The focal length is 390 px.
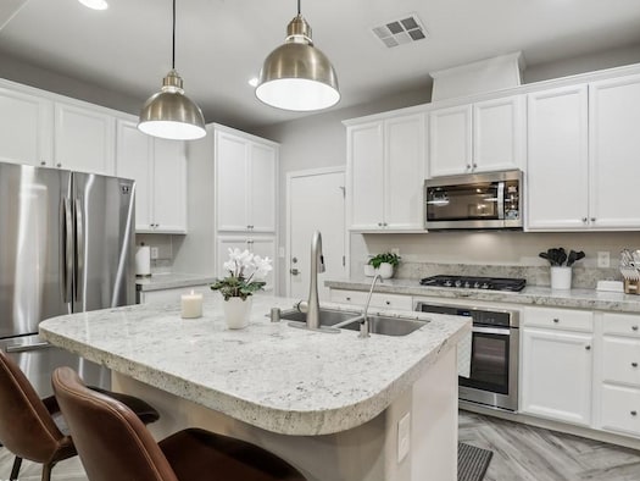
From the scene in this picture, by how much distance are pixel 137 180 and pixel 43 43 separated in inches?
49.7

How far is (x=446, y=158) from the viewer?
3293 millimetres

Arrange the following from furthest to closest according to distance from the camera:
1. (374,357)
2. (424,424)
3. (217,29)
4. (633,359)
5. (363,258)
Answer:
1. (363,258)
2. (217,29)
3. (633,359)
4. (424,424)
5. (374,357)

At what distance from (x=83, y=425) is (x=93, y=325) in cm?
95

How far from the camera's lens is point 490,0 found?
2.40 metres

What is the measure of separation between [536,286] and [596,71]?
5.56 ft

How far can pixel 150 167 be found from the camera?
158 inches

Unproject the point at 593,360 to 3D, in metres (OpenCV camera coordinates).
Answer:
(1.78, 0.78, 2.41)

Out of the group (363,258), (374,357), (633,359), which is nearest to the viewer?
(374,357)

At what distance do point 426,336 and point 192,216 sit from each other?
136 inches

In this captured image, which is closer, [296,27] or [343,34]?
[296,27]

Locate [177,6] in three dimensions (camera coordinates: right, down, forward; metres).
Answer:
(-0.93, -1.53, 2.59)

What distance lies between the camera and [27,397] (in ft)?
4.28

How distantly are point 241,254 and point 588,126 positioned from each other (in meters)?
2.64

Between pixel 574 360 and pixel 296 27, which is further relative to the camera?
pixel 574 360

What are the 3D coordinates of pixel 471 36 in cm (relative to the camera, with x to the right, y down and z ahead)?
(113, -153, 282)

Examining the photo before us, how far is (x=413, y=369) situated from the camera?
1096 mm

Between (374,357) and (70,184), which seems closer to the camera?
(374,357)

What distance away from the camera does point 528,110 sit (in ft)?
9.52

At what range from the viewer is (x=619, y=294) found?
2562mm

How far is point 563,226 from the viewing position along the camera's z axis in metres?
2.79

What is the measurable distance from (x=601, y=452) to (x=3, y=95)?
16.0ft

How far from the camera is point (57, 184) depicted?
9.64 ft
